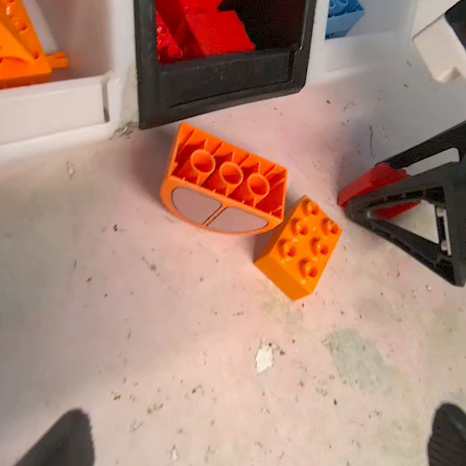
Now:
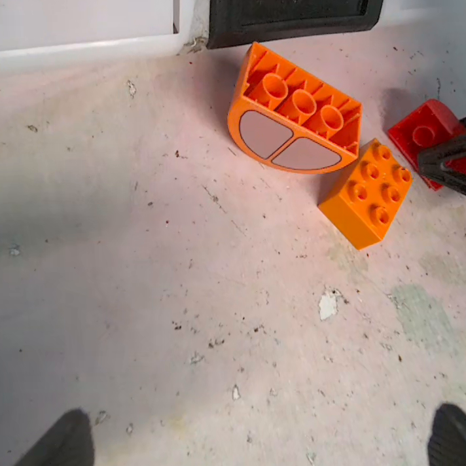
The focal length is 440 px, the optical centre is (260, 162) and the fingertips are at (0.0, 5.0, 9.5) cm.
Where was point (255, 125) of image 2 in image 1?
[185, 199]
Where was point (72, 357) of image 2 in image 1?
[11, 438]
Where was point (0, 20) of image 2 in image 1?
out of view
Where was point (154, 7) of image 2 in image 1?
[83, 101]
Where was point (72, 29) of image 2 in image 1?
[4, 131]
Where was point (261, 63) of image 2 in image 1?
[190, 140]
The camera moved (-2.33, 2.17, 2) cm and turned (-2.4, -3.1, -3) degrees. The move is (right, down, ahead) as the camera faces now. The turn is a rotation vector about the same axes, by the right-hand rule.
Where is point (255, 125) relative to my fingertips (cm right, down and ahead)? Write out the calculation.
In image 1: (185, 199)
Lens distortion: small, but non-square pixels can throw off triangulation
Estimated depth ~ 20.1 cm
Right of the camera = (x - centre x) * depth / focal length = (255 - 260) * 20.1 / 440 = -0.2 cm
Down from the camera = (y - centre y) * depth / focal length = (125 - 162) * 20.1 / 440 = -1.7 cm
Offset = (right, down, depth) - fingertips = (-0.2, -1.7, 20.1) - (0.0, 5.0, 9.5) = (-0.2, -6.7, 10.6) cm
Is that point where the fingertips would close? no
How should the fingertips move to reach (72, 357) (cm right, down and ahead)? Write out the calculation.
In image 1: (11, 438)
Lens distortion: small
Without the rotation = (11, 438) rotated by (2.4, 3.1, 3) degrees = (34, 394)
Disparity in x = 34 - 72 = -38 px
Pixels from centre = 34 - 260 = -226 px
Depth = (focal length * move right - pixels from centre * move ahead) / disparity = (440 * (-2.33) - (-226) * 2) / (-38) = (-1025.2 - (-452)) / (-38) = -573.2 / (-38) = 15.1 cm
Right of the camera ~ -6.5 cm
Down from the camera ~ 6.2 cm
Offset = (right, down, depth) - fingertips = (-6.5, 6.2, 15.1) - (0.0, 5.0, 9.5) = (-6.5, 1.2, 5.6) cm
Is that point where the fingertips would close? no
